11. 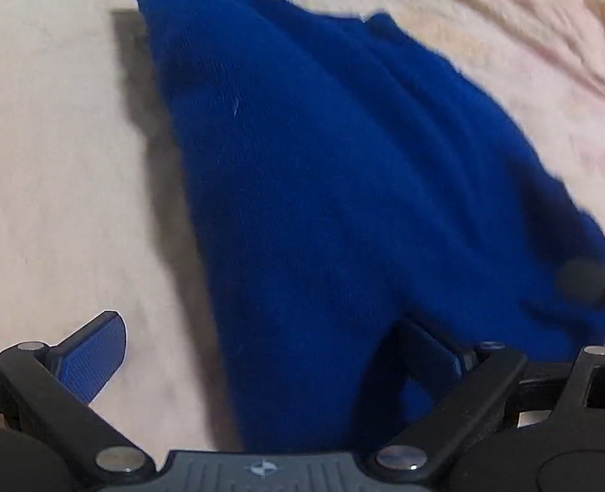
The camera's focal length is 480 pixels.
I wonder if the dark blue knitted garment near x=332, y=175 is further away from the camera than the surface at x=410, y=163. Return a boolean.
False
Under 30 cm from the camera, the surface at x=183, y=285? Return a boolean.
True
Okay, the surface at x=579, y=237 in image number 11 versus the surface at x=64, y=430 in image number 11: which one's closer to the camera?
The surface at x=64, y=430 in image number 11
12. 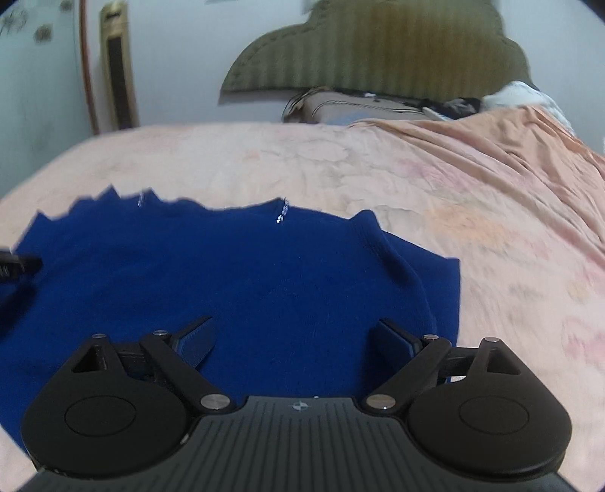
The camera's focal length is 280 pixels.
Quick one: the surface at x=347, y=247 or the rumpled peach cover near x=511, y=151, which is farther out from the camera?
The rumpled peach cover near x=511, y=151
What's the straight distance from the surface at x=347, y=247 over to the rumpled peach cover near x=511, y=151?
47 cm
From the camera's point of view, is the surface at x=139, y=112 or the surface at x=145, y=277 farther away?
The surface at x=139, y=112
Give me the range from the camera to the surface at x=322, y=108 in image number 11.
18 cm
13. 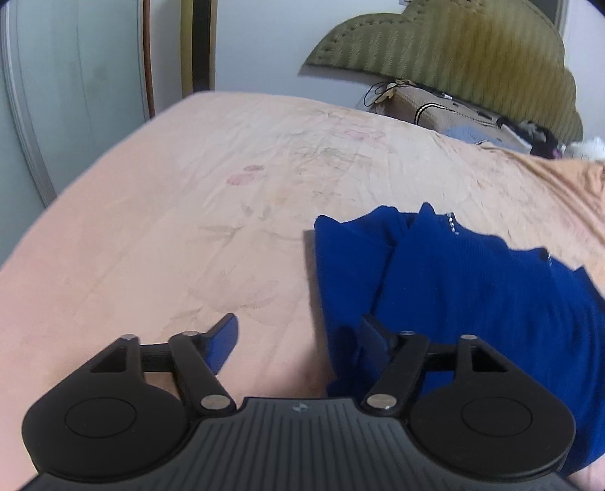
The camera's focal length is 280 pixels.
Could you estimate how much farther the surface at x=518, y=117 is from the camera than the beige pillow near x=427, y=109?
31 cm
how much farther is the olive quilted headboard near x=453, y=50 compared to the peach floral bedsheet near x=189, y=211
67 cm
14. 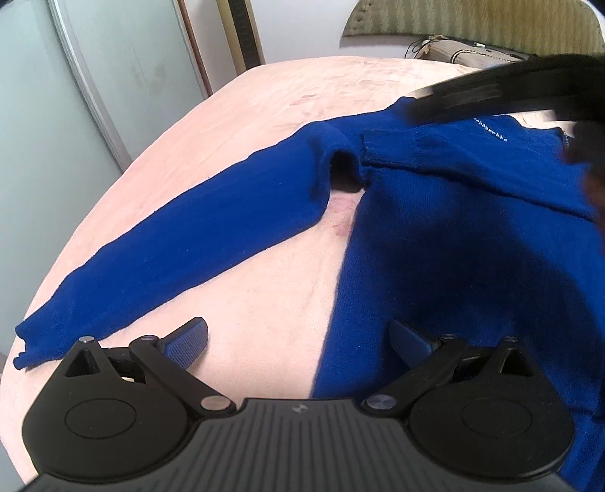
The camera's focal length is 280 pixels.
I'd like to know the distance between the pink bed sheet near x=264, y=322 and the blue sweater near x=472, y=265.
13 cm
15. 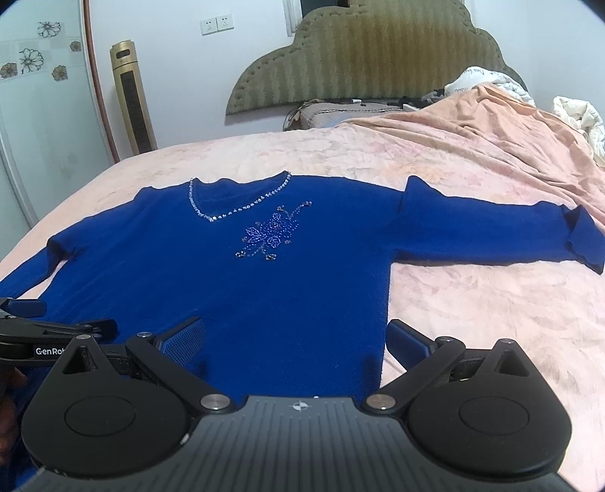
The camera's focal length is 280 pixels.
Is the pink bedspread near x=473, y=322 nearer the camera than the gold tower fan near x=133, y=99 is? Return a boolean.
True
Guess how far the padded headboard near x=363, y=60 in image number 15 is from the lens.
121 cm
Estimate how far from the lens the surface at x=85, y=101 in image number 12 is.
99 cm
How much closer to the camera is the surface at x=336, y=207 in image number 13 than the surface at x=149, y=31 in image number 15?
71 cm
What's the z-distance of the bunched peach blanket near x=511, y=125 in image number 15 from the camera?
48 cm
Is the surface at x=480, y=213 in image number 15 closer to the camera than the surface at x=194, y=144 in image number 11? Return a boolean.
False
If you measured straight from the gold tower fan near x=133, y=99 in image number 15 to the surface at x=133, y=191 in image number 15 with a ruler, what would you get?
91 cm
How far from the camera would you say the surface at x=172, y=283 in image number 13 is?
20 cm
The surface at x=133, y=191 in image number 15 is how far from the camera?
49 cm
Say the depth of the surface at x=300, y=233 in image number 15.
30 cm
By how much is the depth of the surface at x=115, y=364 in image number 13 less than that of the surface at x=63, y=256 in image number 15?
23 cm
